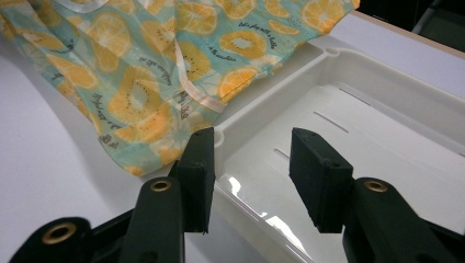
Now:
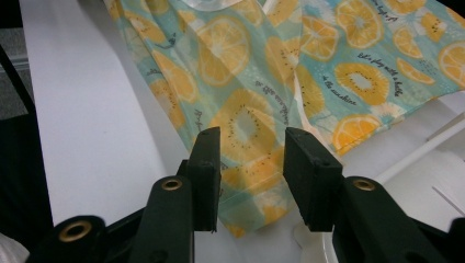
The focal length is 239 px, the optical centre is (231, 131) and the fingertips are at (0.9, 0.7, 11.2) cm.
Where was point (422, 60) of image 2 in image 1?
[289, 18]
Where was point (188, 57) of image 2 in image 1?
[86, 56]
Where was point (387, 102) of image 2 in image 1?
[266, 54]
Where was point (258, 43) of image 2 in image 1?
[134, 27]
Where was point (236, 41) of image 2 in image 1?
[118, 30]
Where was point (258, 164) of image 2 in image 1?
[150, 120]
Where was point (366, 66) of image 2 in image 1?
[246, 31]
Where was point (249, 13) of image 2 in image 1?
[122, 5]
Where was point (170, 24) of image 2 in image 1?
[66, 33]
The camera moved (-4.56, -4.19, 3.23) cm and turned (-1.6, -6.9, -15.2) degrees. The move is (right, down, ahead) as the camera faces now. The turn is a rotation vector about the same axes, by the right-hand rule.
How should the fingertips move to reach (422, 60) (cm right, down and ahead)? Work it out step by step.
Match in image 1: (289, 18)
Lens distortion: small
With the camera's turn undone = (289, 18) rotated by (1.6, 6.9, 15.2) degrees = (352, 29)
Parallax in x = 352 - 422 = -70 px
Pixels from centre = 352 - 231 = 121 px
Depth = (focal length * move right - pixels from centre * move ahead) / parallax = (239 * (-4.56) - 121 * 3.23) / (-70) = (-1089.84 - 390.83) / (-70) = -1480.67 / (-70) = 21.2 cm
Right of the camera = (x - centre x) * depth / focal length = (422 - 231) * 21.2 / 239 = 16.9 cm
Down from the camera = (y - centre y) * depth / focal length = (60 - 131) * 21.2 / 239 = -6.3 cm
From the fingertips = (right, down, depth) - fingertips = (16.9, -6.3, 21.2) - (0.9, 0.7, 11.2) = (16.0, -7.0, 10.0) cm
Between the fingers? no
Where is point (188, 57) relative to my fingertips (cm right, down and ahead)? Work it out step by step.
Match in image 1: (86, 56)
Lens distortion: small
With the camera's turn undone = (86, 56) rotated by (1.6, 6.9, 15.2) degrees = (145, 23)
Parallax in x = 145 - 188 = -43 px
Pixels from centre = 145 - 231 = -86 px
Depth = (focal length * move right - pixels from centre * move ahead) / parallax = (239 * (-4.56) - (-86) * 3.23) / (-43) = (-1089.84 - (-277.78)) / (-43) = -812.06 / (-43) = 18.9 cm
Right of the camera = (x - centre x) * depth / focal length = (188 - 231) * 18.9 / 239 = -3.4 cm
Down from the camera = (y - centre y) * depth / focal length = (57 - 131) * 18.9 / 239 = -5.9 cm
From the fingertips = (right, down, depth) - fingertips = (-3.4, -5.9, 18.9) - (0.9, 0.7, 11.2) = (-4.3, -6.6, 7.7) cm
Between the fingers? no
